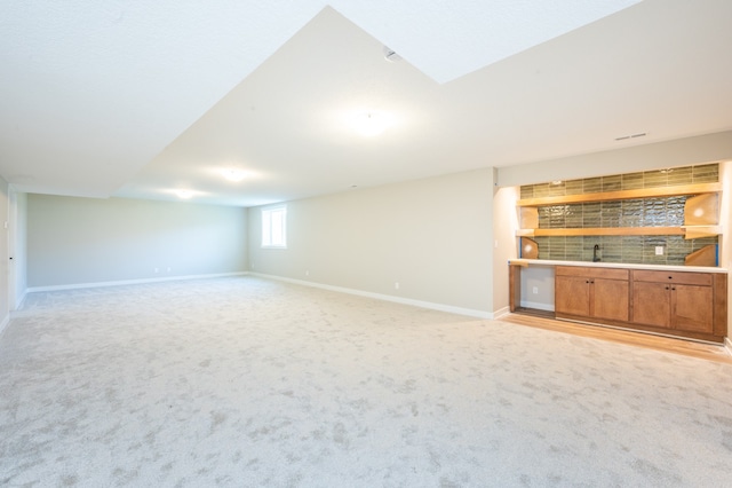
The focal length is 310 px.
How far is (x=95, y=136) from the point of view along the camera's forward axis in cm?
269

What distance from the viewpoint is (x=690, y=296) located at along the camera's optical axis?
147 inches

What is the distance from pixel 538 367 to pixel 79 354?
4.70 metres

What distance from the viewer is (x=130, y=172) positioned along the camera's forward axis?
4.10m

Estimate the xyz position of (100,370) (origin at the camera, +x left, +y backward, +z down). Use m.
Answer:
(2.49, -2.90, 1.18)

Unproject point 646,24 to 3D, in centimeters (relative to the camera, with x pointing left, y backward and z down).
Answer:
(-146, -161, -114)

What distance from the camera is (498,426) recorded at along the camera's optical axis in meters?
2.04

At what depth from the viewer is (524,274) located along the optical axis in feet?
18.2

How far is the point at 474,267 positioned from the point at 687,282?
2.46 m

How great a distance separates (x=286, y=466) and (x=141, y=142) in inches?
114

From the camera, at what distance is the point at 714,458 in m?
1.74

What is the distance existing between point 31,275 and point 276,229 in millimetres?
5614

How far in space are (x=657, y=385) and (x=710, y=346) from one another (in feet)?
5.90

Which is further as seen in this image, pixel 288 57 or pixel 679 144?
pixel 679 144

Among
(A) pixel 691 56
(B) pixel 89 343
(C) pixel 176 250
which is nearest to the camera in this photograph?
(A) pixel 691 56

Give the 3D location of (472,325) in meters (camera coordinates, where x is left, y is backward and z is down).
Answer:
(-1.49, -4.32, 1.14)

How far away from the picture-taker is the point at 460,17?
3.93ft

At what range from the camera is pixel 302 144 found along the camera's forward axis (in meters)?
3.66

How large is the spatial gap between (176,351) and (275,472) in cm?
238

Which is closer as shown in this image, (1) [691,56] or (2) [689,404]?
(1) [691,56]

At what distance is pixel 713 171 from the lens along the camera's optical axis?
12.9ft

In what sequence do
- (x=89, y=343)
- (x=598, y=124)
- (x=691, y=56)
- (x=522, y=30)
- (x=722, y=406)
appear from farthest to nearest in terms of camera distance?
1. (x=89, y=343)
2. (x=598, y=124)
3. (x=722, y=406)
4. (x=691, y=56)
5. (x=522, y=30)

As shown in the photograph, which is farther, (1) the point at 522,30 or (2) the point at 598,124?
(2) the point at 598,124
